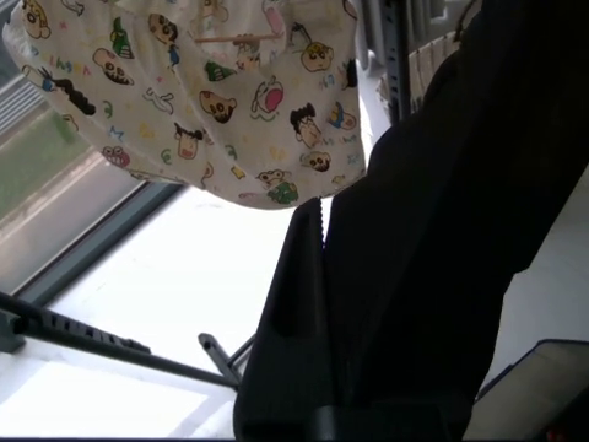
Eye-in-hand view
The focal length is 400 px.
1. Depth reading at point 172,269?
1.40 metres
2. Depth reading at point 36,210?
1.36 metres
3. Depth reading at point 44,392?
1.28 metres
